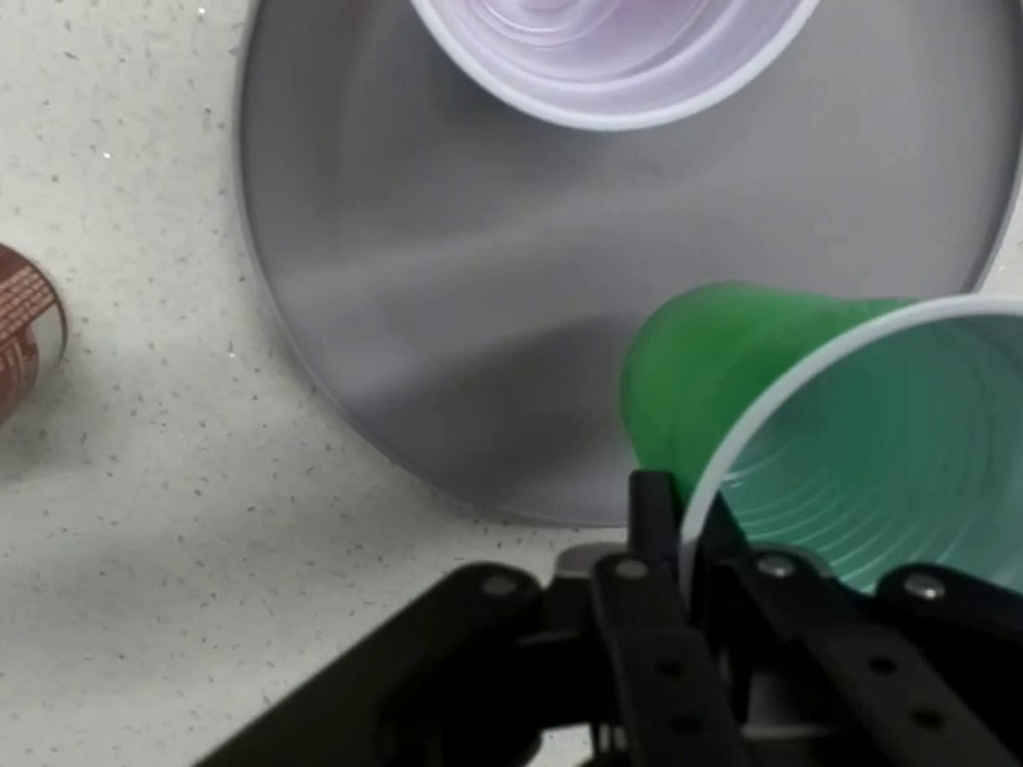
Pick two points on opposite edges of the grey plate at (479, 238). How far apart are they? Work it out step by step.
Actual size ≈ 26.3 cm
Edges: (256, 262), (989, 262)
Size in the image = 989 − 256 = 733 px
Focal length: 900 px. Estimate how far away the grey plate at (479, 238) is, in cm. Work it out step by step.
Distance = focal length × actual size / size in the image = 900 × 26.3 / 733 = 32.3 cm
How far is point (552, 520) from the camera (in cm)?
35.7
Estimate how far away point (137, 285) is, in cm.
31.0
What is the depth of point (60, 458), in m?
0.334
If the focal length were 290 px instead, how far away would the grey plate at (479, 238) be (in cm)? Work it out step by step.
Distance = focal length × actual size / size in the image = 290 × 26.3 / 733 = 10.4 cm
